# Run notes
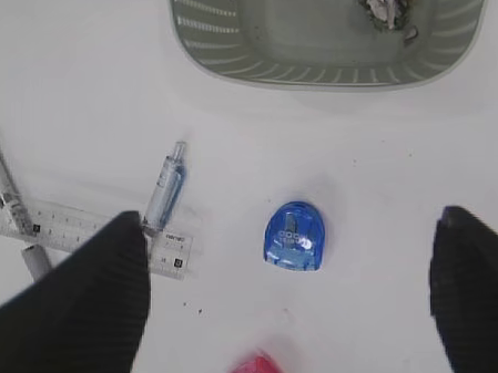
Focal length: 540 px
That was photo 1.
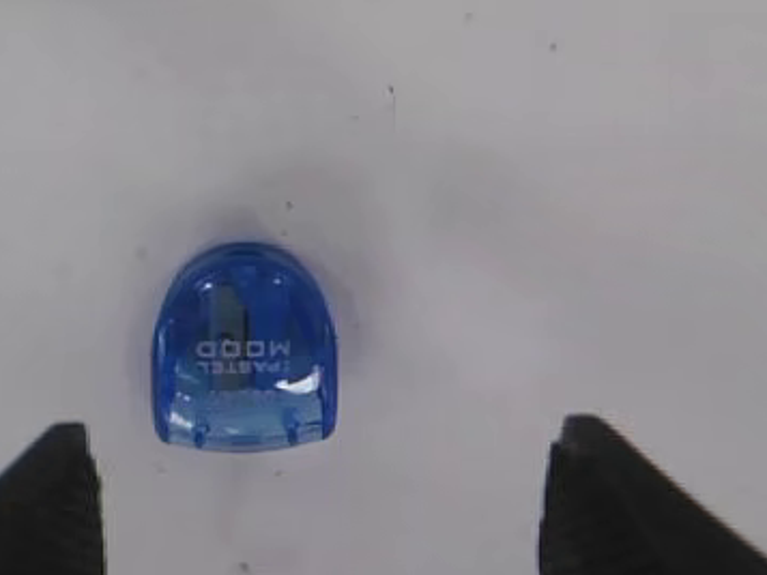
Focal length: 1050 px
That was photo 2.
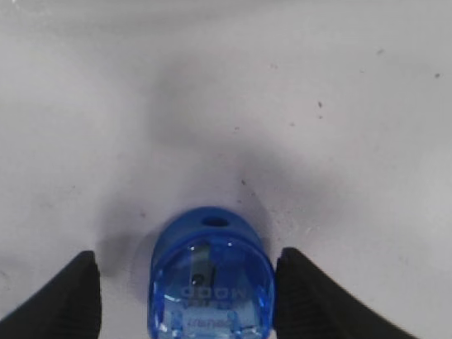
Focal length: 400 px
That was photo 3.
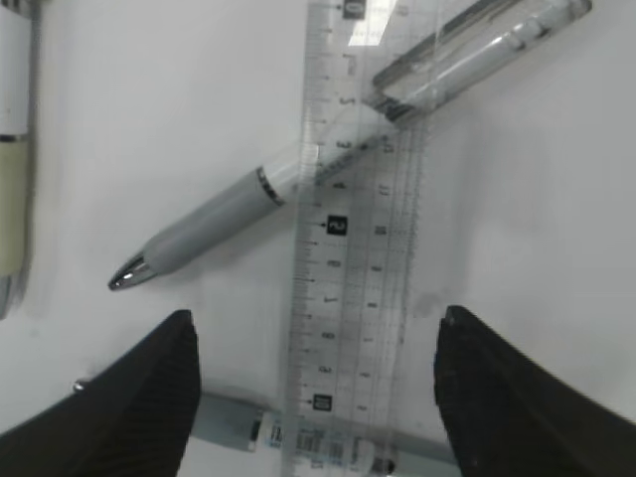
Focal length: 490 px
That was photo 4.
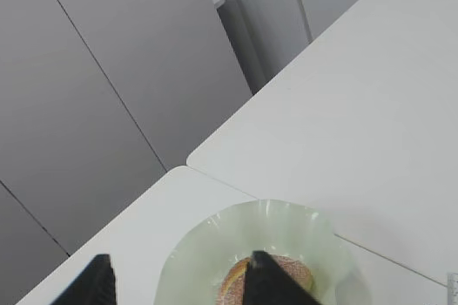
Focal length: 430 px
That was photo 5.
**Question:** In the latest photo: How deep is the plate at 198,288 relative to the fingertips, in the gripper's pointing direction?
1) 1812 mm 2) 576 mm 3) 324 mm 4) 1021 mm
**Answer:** 3)

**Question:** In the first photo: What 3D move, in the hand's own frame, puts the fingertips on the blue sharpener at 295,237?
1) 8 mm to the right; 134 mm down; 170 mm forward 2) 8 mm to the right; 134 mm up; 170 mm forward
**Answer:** 1)

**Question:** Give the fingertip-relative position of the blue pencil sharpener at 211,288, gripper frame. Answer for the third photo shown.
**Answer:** 7 mm to the right; 2 mm down; 10 mm back

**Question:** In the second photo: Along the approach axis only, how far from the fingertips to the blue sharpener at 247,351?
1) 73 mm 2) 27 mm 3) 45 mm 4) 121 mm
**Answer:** 1)

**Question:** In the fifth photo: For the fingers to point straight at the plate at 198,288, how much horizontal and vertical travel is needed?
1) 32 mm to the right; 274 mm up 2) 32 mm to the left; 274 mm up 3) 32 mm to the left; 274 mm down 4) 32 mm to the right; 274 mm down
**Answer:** 4)

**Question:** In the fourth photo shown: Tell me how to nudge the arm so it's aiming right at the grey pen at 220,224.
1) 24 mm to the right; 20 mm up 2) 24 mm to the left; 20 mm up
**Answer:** 2)

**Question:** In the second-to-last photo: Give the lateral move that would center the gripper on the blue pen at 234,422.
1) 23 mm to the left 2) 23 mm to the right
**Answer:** 1)

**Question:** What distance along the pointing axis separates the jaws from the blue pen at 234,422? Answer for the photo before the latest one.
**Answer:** 5 mm

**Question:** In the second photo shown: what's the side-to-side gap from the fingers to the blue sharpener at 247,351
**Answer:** 12 mm to the left

